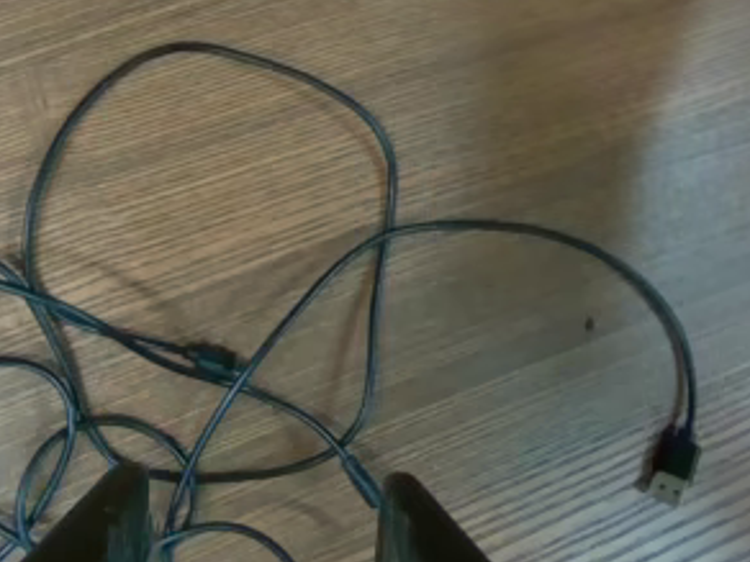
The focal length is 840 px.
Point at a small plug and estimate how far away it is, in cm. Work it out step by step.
Position in the image: (674, 460)
Opposite edges: (661, 501), (684, 433)
Size in the image = √((684 - 661)² + (501 - 433)²) = 72 px
Physical size ≈ 3.2 cm
Depth = focal length · physical size / size in the image = 840 · 3.2 / 72 = 37.3 cm
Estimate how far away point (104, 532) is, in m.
0.074
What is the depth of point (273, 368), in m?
0.334
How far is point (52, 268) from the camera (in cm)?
31.6
